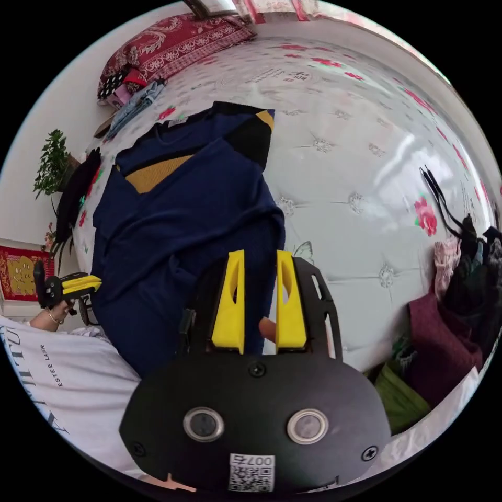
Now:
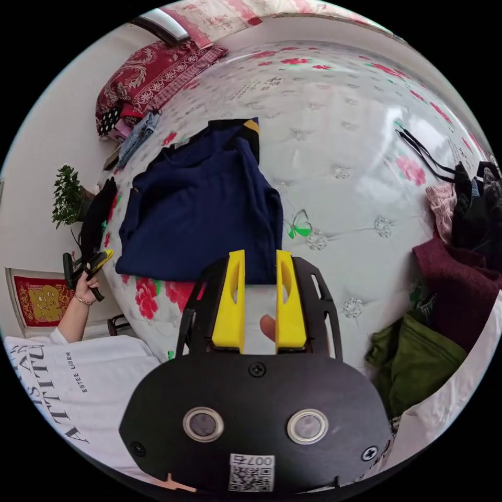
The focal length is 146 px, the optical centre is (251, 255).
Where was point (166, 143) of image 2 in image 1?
[161, 118]
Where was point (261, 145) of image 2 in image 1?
[272, 144]
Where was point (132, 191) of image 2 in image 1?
[113, 168]
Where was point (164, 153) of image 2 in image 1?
[155, 130]
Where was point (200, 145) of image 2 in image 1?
[198, 127]
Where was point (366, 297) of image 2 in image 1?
[353, 344]
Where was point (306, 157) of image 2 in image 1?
[324, 174]
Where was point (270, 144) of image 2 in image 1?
[282, 146]
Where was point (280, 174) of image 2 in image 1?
[289, 188]
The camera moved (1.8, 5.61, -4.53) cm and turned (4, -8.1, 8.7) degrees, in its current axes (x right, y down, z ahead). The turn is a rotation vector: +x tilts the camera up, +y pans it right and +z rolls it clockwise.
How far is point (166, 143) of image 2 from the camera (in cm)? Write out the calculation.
Same point in image 1: (161, 118)
Lens distortion: too large to triangulate
Estimated depth ≈ 44.4 cm
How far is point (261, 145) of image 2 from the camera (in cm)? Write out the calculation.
Same point in image 1: (272, 144)
Lens distortion: too large to triangulate
Estimated depth ≈ 28.1 cm
